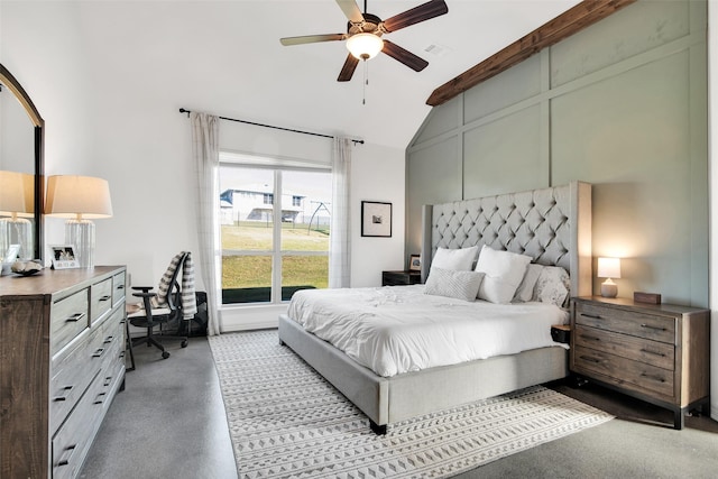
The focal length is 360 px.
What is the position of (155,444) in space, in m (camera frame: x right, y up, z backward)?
(-1.20, -1.21, -2.11)

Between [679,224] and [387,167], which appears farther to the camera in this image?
[387,167]

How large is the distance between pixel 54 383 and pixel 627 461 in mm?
2797

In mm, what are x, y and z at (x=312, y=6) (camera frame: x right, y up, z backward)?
(-485, 2430, -3725)

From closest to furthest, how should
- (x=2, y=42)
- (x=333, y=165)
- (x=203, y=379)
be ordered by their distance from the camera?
(x=2, y=42) < (x=203, y=379) < (x=333, y=165)

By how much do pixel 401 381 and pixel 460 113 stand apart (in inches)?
151

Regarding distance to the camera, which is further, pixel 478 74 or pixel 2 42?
pixel 478 74

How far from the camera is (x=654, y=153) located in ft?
9.34

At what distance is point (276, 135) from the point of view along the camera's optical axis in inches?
197

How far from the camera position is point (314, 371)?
3.31 metres

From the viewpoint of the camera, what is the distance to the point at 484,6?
3463 millimetres

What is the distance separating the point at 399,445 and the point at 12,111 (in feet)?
9.81

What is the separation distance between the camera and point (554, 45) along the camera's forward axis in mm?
3648

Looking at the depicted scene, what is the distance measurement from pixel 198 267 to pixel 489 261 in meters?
3.52

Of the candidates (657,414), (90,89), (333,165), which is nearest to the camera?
(657,414)

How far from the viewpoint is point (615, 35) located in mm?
3129

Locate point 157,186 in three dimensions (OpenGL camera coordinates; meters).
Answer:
(-2.47, 0.65, -4.39)

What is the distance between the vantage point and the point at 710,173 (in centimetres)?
243

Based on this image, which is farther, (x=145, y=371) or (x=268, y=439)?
(x=145, y=371)

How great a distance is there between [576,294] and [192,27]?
4.70 meters

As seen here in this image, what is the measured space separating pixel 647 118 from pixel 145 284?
535cm

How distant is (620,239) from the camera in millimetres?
3064

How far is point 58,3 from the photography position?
293cm
